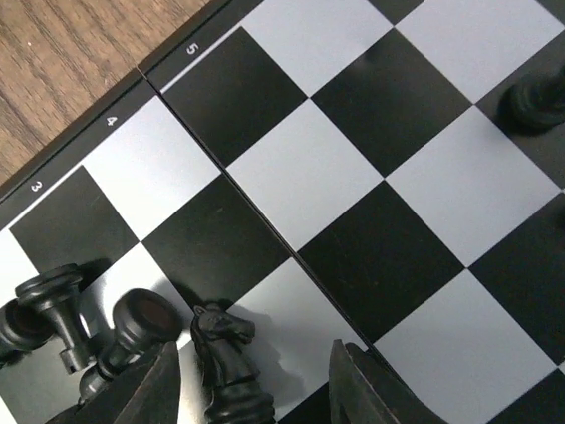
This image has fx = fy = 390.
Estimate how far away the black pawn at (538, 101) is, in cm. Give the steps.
Physical size ~ 1.5 cm
Opposite edges: (538, 74), (538, 129)
Size in the image = 129 - 74 = 55 px
Depth = focal length * physical size / size in the image = 390 * 1.5 / 55 = 10.6 cm
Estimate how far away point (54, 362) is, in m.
0.115
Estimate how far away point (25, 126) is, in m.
0.143
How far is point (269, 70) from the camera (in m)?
0.115
